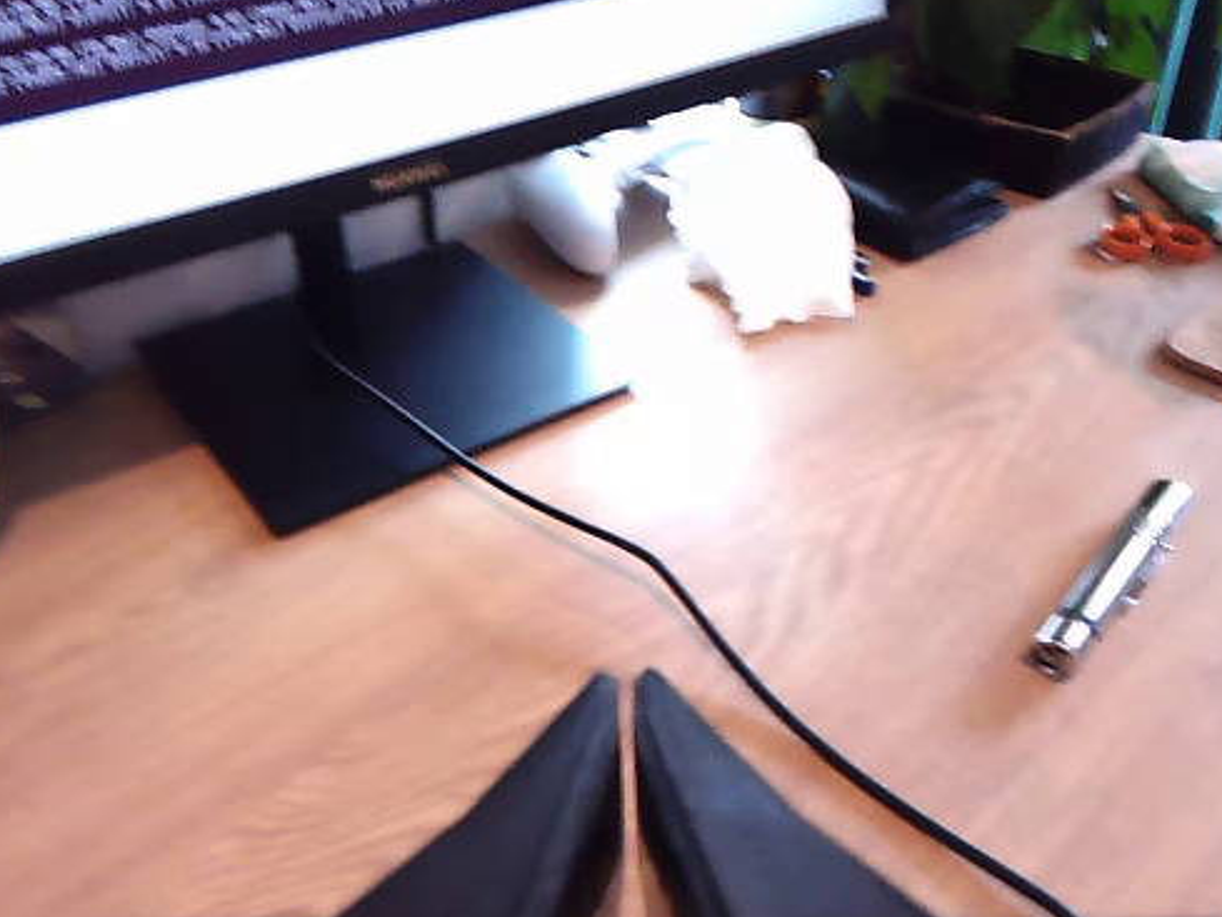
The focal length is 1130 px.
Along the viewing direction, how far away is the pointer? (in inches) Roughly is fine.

16 inches

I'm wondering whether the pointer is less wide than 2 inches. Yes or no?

yes

